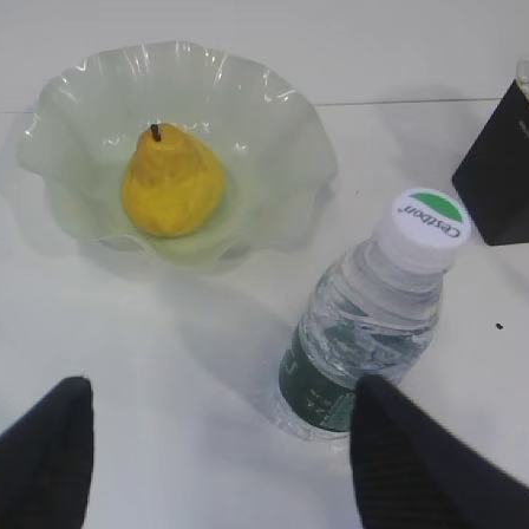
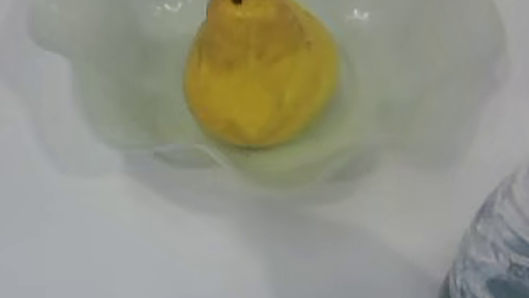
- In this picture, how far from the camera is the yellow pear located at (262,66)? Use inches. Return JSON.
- {"value_in": 14.2}
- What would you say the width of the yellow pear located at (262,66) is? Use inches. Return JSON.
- {"value_in": 2.7}
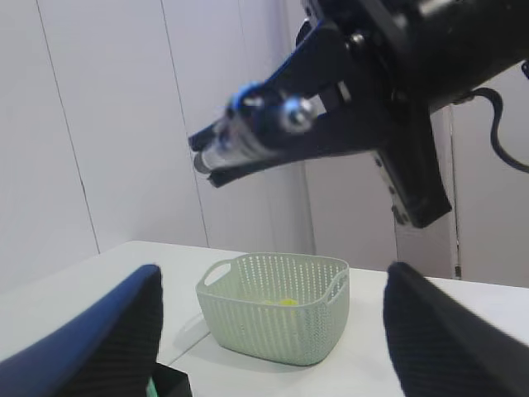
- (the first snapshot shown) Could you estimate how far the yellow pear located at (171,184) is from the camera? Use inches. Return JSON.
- {"value_in": 14.7}
